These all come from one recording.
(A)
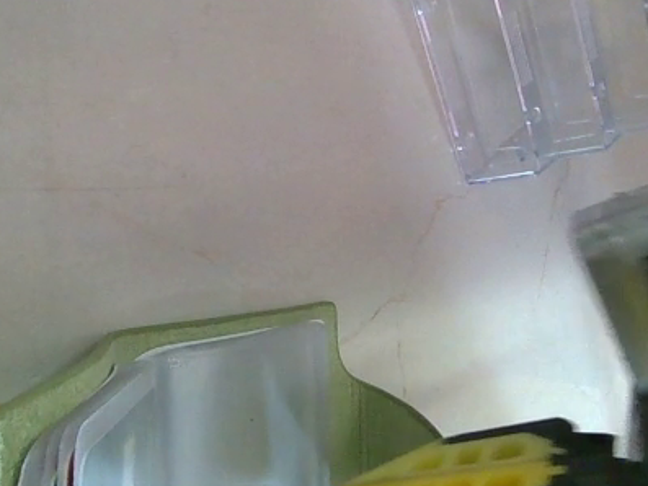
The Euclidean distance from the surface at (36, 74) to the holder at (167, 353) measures 75 mm.
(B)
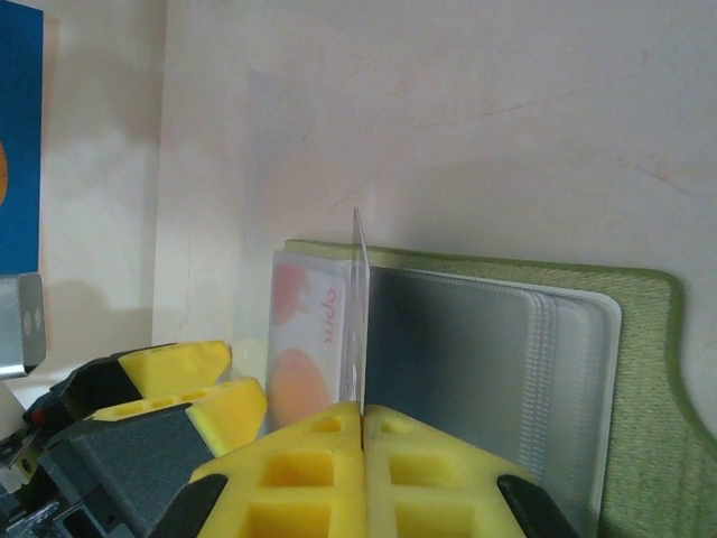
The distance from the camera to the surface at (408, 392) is 125 mm.
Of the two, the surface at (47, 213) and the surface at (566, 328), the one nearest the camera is the surface at (566, 328).
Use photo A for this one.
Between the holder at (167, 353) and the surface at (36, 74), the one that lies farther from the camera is the holder at (167, 353).
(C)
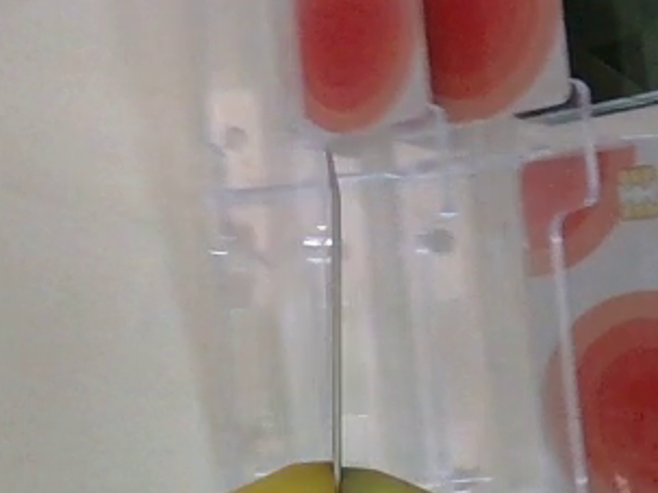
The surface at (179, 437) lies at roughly 259 mm from the camera.
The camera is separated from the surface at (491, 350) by 270 mm.
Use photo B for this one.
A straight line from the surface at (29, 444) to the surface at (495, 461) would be 192 mm long.
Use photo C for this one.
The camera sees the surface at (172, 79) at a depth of 260 mm.
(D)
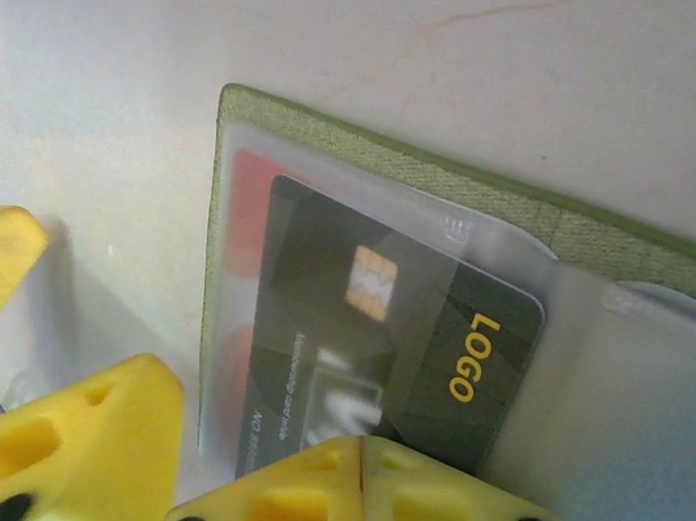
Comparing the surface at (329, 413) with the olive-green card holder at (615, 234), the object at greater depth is the surface at (329, 413).
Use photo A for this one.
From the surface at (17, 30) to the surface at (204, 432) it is 110 mm.
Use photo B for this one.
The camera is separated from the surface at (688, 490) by 69 mm.
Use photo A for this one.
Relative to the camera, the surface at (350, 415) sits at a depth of 220 mm.
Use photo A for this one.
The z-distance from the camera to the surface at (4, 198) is 140 mm.
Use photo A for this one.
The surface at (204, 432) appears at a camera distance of 175 mm.
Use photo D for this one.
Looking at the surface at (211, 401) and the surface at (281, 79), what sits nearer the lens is the surface at (281, 79).
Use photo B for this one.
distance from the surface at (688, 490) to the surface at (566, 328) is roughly 32 mm
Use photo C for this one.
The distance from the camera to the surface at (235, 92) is 262 mm.
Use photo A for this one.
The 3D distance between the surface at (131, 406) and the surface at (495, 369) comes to 189 mm.
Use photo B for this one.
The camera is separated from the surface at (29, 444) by 176 mm.
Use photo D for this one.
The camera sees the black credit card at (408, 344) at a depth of 91 mm.
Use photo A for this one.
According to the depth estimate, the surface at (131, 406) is 157 mm from the camera.
